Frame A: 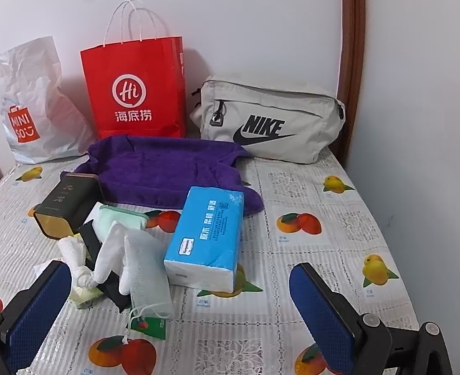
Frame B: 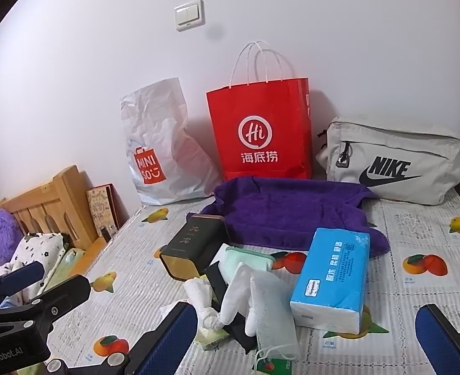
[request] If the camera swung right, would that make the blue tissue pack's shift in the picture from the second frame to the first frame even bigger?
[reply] yes
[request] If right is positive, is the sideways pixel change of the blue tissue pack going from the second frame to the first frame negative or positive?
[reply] negative
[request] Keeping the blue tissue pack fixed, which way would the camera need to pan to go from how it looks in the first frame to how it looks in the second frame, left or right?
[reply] left
